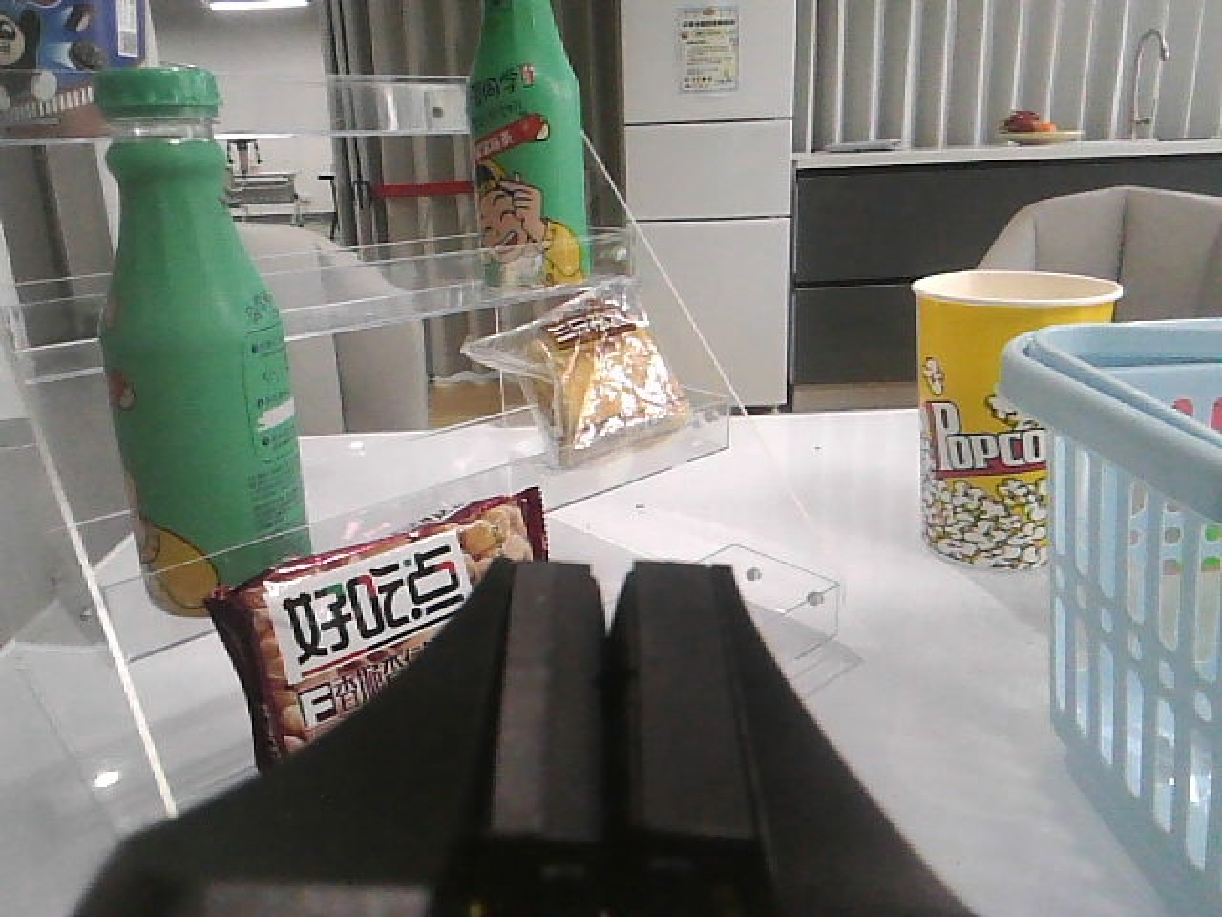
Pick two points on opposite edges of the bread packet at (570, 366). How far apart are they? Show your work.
Real size ≈ 8.2 cm
Edges: (548, 313), (607, 451)
Apparent size = √((607 − 548)² + (451 − 313)²) = 150 px
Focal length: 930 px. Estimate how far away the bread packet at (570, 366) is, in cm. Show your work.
Depth = focal length × real size / apparent size = 930 × 8.2 / 150 = 50.8 cm
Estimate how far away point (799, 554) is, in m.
0.64
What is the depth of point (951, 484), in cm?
60.2
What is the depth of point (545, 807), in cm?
7.4
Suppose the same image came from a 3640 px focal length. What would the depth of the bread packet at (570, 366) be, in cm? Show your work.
Depth = focal length × real size / apparent size = 3640 × 8.2 / 150 = 199.0 cm
